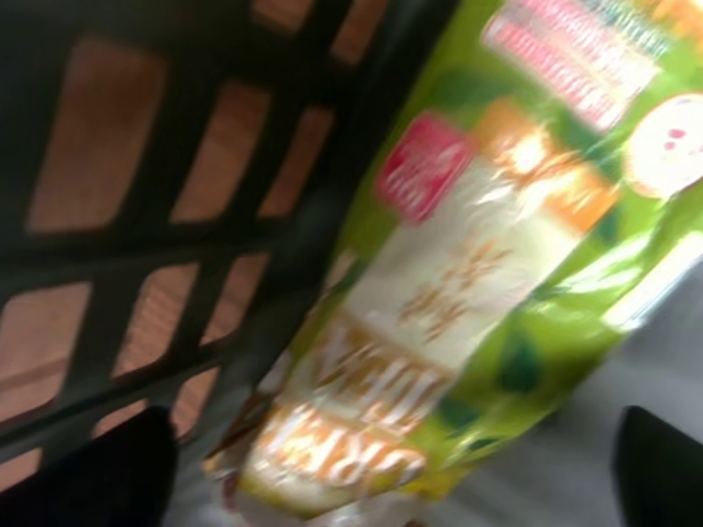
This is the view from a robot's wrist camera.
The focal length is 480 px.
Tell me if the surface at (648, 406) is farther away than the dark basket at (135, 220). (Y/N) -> Y
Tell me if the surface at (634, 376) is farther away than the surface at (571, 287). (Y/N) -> Y
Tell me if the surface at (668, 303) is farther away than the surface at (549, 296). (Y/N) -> Y
